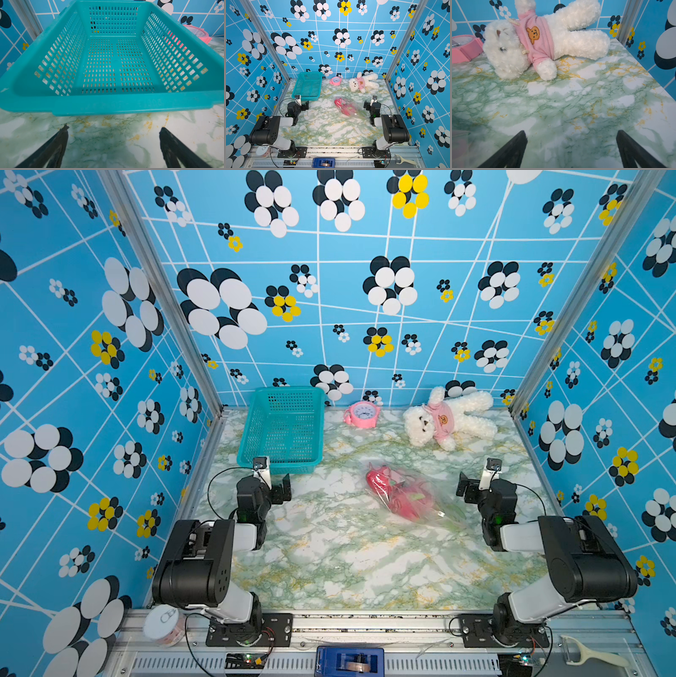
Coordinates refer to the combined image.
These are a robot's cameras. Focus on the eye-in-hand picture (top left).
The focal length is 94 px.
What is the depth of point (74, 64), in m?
0.236
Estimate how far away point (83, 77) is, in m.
0.236
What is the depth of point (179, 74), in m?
0.181
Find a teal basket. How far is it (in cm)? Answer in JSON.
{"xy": [104, 104], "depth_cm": 8.4}
